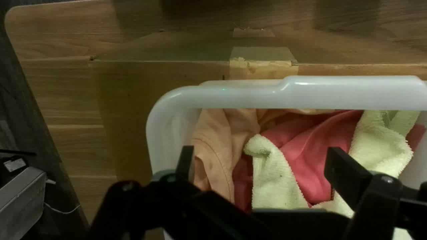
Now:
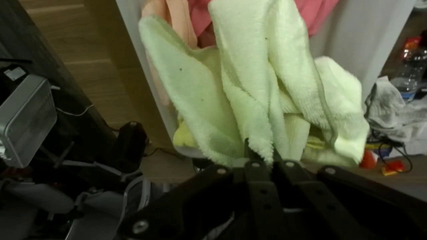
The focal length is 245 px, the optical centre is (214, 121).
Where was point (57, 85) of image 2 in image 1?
[54, 179]
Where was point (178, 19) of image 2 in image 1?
hidden
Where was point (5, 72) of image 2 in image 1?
[4, 163]
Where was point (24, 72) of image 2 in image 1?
[24, 164]
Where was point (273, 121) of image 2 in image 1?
out of view
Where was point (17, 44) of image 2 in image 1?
[27, 138]
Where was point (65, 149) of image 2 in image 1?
out of view
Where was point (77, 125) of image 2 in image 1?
[61, 224]
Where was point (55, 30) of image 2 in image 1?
[69, 145]
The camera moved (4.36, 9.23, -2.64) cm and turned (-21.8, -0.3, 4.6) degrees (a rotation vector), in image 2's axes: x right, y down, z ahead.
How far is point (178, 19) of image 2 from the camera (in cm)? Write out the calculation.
Same point in image 1: hidden, so can't triangulate
Depth ~ 24.8 cm
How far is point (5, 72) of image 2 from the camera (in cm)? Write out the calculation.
Same point in image 1: (4, 163)
Lens distortion: small
Without the rotation = (4, 163) rotated by (21.8, 0.3, -4.6) degrees = (7, 85)
Disparity in y = 85 - 72 = 13 px
Pixels from centre = 85 - 121 = -36 px
Depth = (focal length * move down - pixels from centre * move ahead) / disparity = (245 * 9.23 - (-36) * (-2.64)) / 13 = (2261.35 - 95.04) / 13 = 2166.31 / 13 = 166.6 cm
